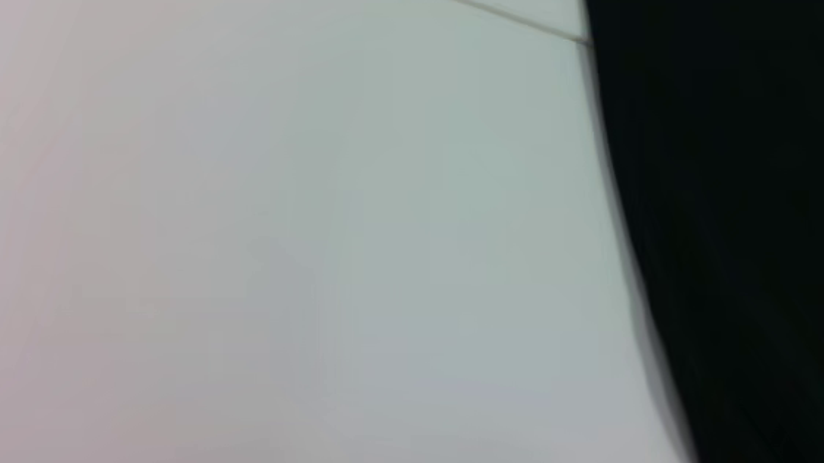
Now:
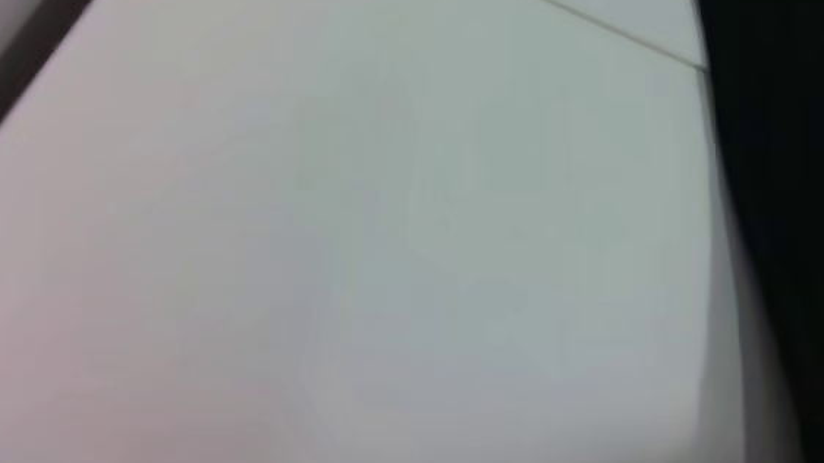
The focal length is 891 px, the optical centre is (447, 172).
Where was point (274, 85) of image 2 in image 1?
[17, 107]
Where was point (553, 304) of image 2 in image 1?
[378, 338]
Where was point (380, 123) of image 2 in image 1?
[160, 140]
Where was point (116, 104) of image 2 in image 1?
out of view
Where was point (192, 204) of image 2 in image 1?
out of view
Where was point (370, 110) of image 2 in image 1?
[147, 125]
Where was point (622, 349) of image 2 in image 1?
[464, 383]
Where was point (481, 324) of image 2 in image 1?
[284, 377]
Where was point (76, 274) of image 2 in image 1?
out of view
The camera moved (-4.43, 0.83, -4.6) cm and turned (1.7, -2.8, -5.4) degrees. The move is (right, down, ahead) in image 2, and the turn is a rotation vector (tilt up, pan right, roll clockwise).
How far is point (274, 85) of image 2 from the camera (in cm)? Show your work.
In image 1: (17, 107)
Lens distortion: small
Corrected for the turn = (17, 107) rotated by (-1.7, 2.8, 5.4) degrees = (77, 97)
Shift in x = 77 - 274 = -197 px
Pixels from centre = 77 - 447 = -370 px
Depth = (focal length * move right - pixels from centre * move ahead) / shift = (891 * (-4.43) - (-370) * (-4.6)) / (-197) = (-3947.13 - 1702) / (-197) = -5649.13 / (-197) = 28.7 cm
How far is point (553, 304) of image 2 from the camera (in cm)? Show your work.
In image 1: (378, 338)
Lens distortion: small
Corrected for the turn = (378, 338) rotated by (-1.7, 2.8, 5.4) degrees = (405, 360)
Shift in x = 405 - 553 = -148 px
Pixels from centre = 405 - 447 = -42 px
Depth = (focal length * move right - pixels from centre * move ahead) / shift = (891 * (-4.43) - (-42) * (-4.6)) / (-148) = (-3947.13 - 193.2) / (-148) = -4140.33 / (-148) = 28.0 cm
